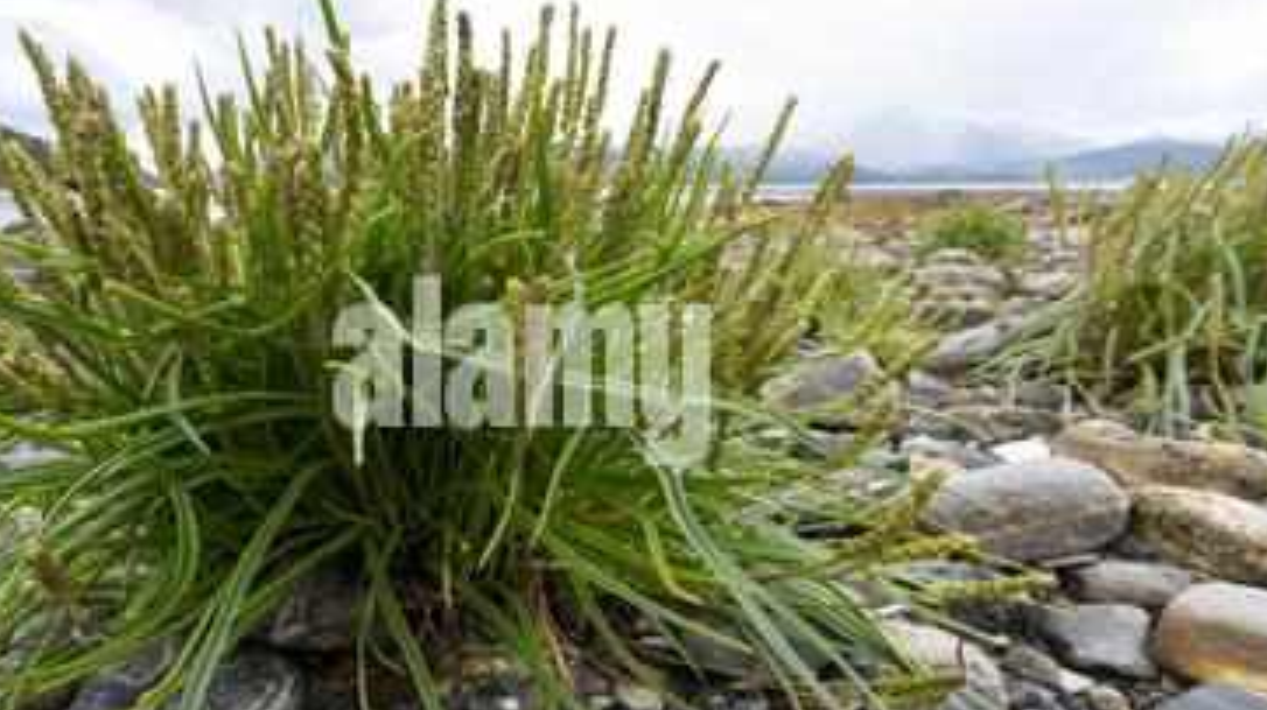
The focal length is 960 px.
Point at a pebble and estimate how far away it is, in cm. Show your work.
Location: (1034, 508)
Opposite edges: (929, 508), (1125, 508)
Size in pixels = 1125 - 929 = 196 px
Real size ≈ 13.3 cm
Distance from the camera = focal length * real size / size in pixels = 960 * 13.3 / 196 = 65.1 cm
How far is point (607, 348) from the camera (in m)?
0.428
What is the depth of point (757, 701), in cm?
47.7
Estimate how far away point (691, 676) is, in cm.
48.5
